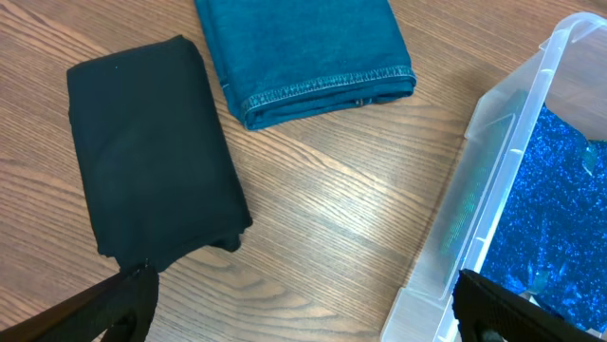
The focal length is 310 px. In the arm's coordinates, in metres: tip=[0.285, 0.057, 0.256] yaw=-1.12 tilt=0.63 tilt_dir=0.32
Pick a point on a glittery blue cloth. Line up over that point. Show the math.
Glittery blue cloth: pixel (546, 256)
Where the gripper would land: (280, 238)
Error right in the picture ≈ 0.318 m
Error up in the picture ≈ -0.018 m
Picture right, in the arm's axes = (cos(yaw), sin(yaw)) = (cos(-1.12), sin(-1.12)) = (0.436, -0.900)
Picture up, in the arm's axes = (-sin(yaw), cos(yaw)) = (0.900, 0.436)
Move = error right × picture right + error up × picture up = 0.318 × (0.436, -0.900) + (-0.018) × (0.900, 0.436) = (0.122, -0.294) m
Goal = tip + move = (0.285, 0.057) + (0.122, -0.294) = (0.407, -0.237) m
Distance to move = √(0.122² + (-0.294)²) = 0.318 m
Lined up already (within 0.02 m)? 0.318 ≥ 0.02, so no
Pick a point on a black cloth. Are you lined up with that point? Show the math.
Black cloth: pixel (163, 190)
Where the gripper would land: (280, 238)
Error right in the picture ≈ -0.120 m
Error up in the picture ≈ 0.048 m
Picture right, in the arm's axes = (cos(yaw), sin(yaw)) = (cos(-1.12), sin(-1.12)) = (0.436, -0.900)
Picture up, in the arm's axes = (-sin(yaw), cos(yaw)) = (0.900, 0.436)
Move = error right × picture right + error up × picture up = -0.120 × (0.436, -0.900) + 0.048 × (0.900, 0.436) = (-0.009, 0.129) m
Goal = tip + move = (0.285, 0.057) + (-0.009, 0.129) = (0.276, 0.186) m
Distance to move = √((-0.009)² + 0.129²) = 0.129 m
Lined up (within 0.02 m)? 0.129 ≥ 0.02, so no
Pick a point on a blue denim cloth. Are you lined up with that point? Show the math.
Blue denim cloth: pixel (310, 55)
Where the gripper would land: (280, 238)
Error right in the picture ≈ 0.025 m
Error up in the picture ≈ 0.194 m
Picture right, in the arm's axes = (cos(yaw), sin(yaw)) = (cos(-1.12), sin(-1.12)) = (0.436, -0.900)
Picture up, in the arm's axes = (-sin(yaw), cos(yaw)) = (0.900, 0.436)
Move = error right × picture right + error up × picture up = 0.025 × (0.436, -0.900) + 0.194 × (0.900, 0.436) = (0.185, 0.062) m
Goal = tip + move = (0.285, 0.057) + (0.185, 0.062) = (0.470, 0.119) m
Distance to move = √(0.185² + 0.062²) = 0.195 m
Lined up (within 0.02 m)? 0.195 ≥ 0.02, so no
